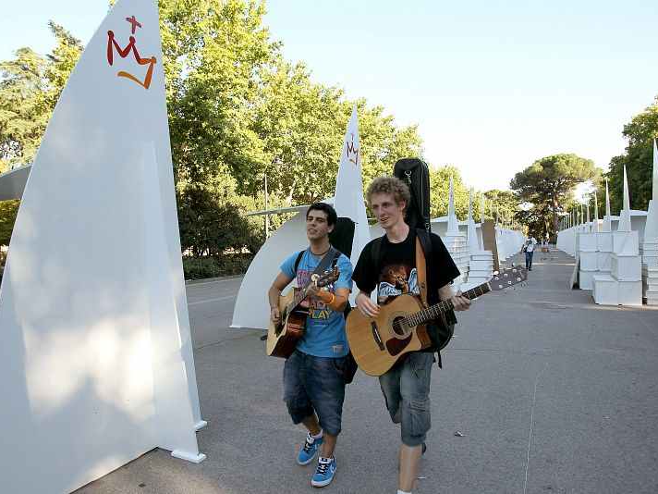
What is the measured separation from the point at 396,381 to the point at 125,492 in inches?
76.0

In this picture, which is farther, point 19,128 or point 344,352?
point 19,128

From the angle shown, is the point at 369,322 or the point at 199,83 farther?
the point at 199,83

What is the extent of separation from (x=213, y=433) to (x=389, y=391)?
6.05ft

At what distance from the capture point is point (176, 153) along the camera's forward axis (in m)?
21.0

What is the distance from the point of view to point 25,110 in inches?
1224

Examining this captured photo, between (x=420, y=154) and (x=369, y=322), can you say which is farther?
(x=420, y=154)

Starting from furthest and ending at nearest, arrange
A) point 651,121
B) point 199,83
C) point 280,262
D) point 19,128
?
point 651,121
point 19,128
point 199,83
point 280,262

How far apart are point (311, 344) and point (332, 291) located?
0.40m

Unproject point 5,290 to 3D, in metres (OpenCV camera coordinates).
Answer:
(-1.85, 0.25, 2.57)

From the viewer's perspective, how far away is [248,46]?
68.0 feet

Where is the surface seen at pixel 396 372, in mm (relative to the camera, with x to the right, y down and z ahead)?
(416, 767, 2796)

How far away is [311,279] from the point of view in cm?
293

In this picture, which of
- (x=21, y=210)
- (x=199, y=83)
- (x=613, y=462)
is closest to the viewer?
(x=21, y=210)

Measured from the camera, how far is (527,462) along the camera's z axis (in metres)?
3.32

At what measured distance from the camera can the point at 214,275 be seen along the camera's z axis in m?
23.2

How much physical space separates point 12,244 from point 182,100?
18163 millimetres

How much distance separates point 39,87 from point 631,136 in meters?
47.2

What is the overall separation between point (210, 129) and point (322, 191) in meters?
10.9

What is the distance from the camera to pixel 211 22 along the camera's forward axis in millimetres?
19841

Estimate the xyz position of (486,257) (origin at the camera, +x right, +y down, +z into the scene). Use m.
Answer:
(5.65, 0.38, 16.41)

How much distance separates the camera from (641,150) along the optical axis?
33.8m

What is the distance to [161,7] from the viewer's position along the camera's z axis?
63.3 ft
